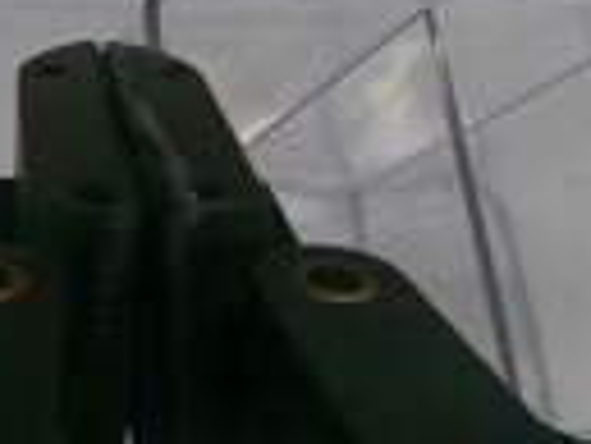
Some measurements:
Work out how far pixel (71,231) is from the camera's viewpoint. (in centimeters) 8.4 cm
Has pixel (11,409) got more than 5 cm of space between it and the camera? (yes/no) Yes
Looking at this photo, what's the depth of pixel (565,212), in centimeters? 27.1 cm
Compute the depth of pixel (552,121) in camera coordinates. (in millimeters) 277 mm
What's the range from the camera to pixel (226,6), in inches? 9.5 in
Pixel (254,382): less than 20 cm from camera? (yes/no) Yes
